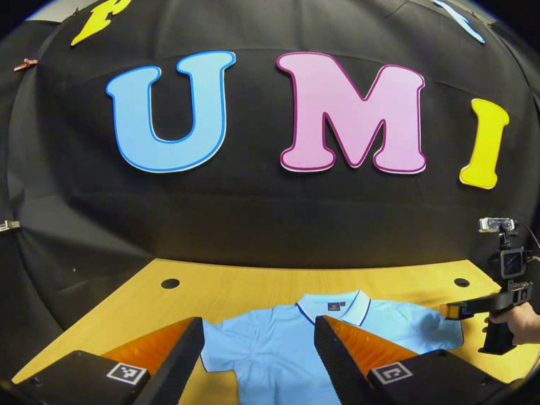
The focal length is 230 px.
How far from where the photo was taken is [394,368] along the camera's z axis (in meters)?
0.058

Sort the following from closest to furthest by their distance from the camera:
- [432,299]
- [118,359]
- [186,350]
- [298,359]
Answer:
1. [118,359]
2. [186,350]
3. [298,359]
4. [432,299]

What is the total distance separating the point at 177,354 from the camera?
8.4 cm

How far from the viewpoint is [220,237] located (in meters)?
0.575

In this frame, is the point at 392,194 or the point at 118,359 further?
the point at 392,194

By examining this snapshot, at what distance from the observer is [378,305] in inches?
16.58

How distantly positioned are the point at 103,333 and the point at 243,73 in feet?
2.278

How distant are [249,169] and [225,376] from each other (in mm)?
453

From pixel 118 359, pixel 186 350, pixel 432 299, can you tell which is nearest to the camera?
pixel 118 359

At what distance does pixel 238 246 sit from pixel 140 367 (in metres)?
0.522

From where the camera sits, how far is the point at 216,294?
492 millimetres

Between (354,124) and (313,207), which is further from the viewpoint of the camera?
(313,207)

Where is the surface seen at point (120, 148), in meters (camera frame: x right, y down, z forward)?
(-0.360, -0.158, 0.459)

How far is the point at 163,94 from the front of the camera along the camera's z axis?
1.370 ft

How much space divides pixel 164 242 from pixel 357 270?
0.554 metres

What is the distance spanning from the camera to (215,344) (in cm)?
33.8

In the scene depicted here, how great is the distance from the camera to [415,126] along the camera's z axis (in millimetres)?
408

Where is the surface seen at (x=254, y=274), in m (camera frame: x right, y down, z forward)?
(-0.041, 0.220, 0.581)

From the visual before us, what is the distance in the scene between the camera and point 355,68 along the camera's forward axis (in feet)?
1.255

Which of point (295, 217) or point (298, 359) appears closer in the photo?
point (298, 359)

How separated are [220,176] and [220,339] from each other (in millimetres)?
385

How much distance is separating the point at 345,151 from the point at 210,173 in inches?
11.65

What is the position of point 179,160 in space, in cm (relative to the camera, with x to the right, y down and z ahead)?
(-19.7, -10.9, 46.6)
